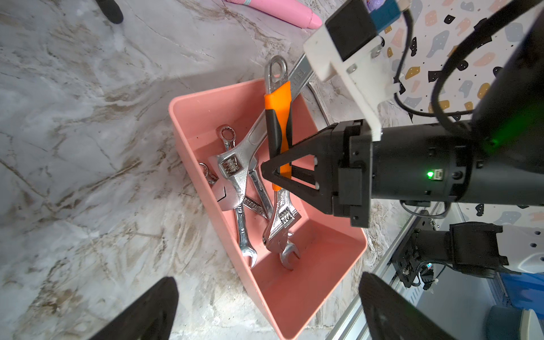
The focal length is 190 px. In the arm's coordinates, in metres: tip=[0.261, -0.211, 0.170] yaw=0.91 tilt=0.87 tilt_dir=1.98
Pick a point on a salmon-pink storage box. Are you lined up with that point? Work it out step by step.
Salmon-pink storage box: pixel (288, 294)
Spot straight below the gripper: (205, 253)
Gap right in the picture: about 0.095 m
Gap up in the picture: about -0.045 m
Picture right, in the arm's axes = (cos(yaw), sin(yaw)) = (cos(0.91), sin(0.91)) = (0.614, 0.790)
Picture up, in the arm's axes = (-sin(yaw), cos(yaw)) = (-0.790, 0.614)
Move = gap right * picture right + gap up * picture up = 0.095 * (0.614, 0.790) + (-0.045) * (-0.790, 0.614) = (0.094, 0.047) m
New position = tip + move = (0.261, -0.211) + (0.094, 0.047) = (0.355, -0.164) m
Distance to move = sqrt(0.094^2 + 0.047^2) = 0.105 m
Lined up (within 0.02 m)? 0.105 >= 0.02, so no
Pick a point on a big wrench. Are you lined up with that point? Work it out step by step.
Big wrench: pixel (229, 164)
Spot straight below the gripper: (205, 253)
Gap right in the picture: about 0.013 m
Gap up in the picture: about 0.095 m
Picture right, in the arm's axes = (cos(yaw), sin(yaw)) = (cos(0.91), sin(0.91)) = (0.614, 0.790)
Picture up, in the arm's axes = (-sin(yaw), cos(yaw)) = (-0.790, 0.614)
Move = gap right * picture right + gap up * picture up = 0.013 * (0.614, 0.790) + 0.095 * (-0.790, 0.614) = (-0.067, 0.069) m
New position = tip + move = (0.261, -0.211) + (-0.067, 0.069) = (0.194, -0.142) m
Distance to move = sqrt((-0.067)^2 + 0.069^2) = 0.096 m
Lined up (within 0.02 m)? 0.096 >= 0.02, so no
